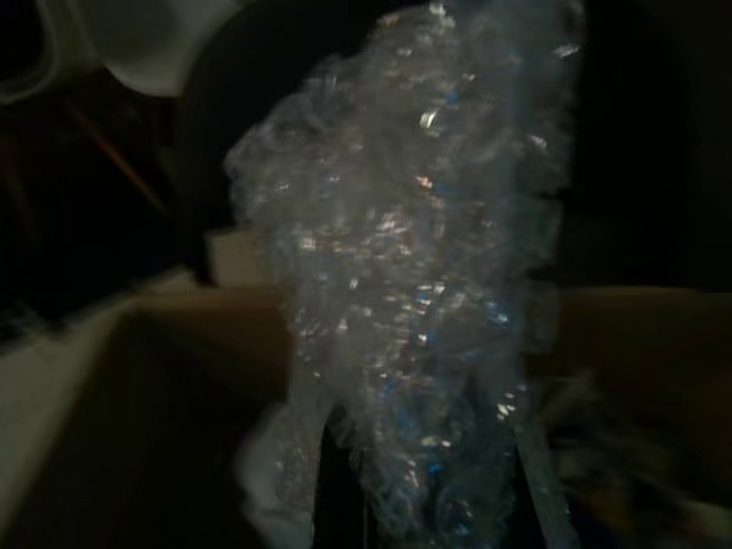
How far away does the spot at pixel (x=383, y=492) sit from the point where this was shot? About 68 mm
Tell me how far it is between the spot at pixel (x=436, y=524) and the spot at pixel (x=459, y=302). About 34 mm
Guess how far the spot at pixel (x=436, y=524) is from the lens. About 67 mm
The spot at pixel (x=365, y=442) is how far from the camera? About 71 mm
